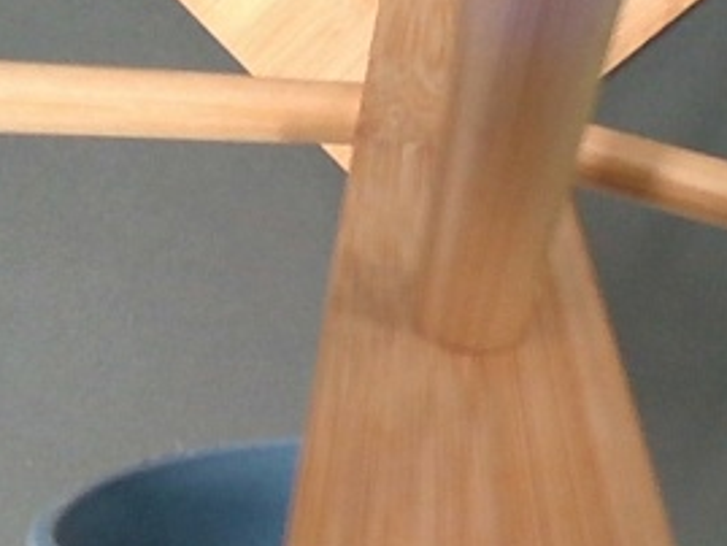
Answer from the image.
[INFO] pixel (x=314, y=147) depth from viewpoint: 40.3 centimetres.
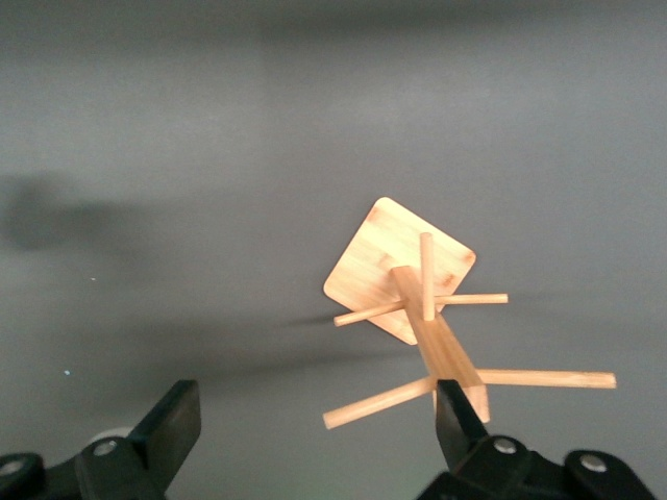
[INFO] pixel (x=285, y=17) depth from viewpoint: 52.2 centimetres.
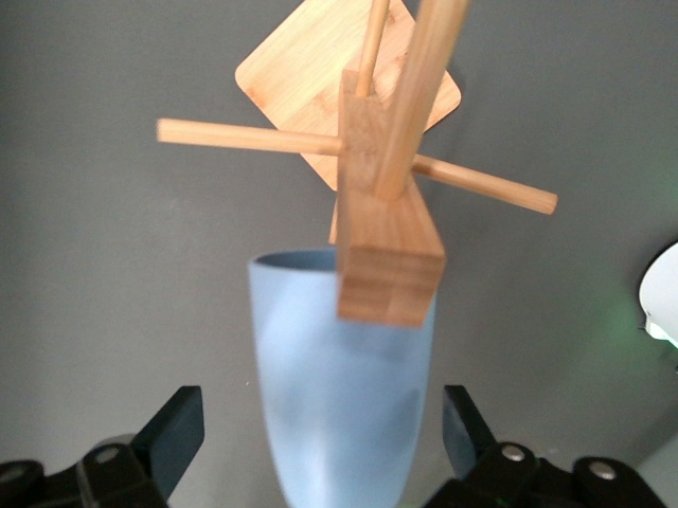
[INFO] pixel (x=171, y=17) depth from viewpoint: 36.5 centimetres.
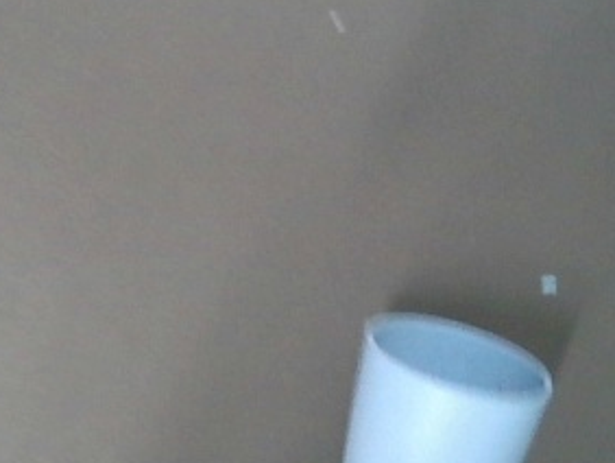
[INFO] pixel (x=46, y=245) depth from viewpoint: 38.7 centimetres.
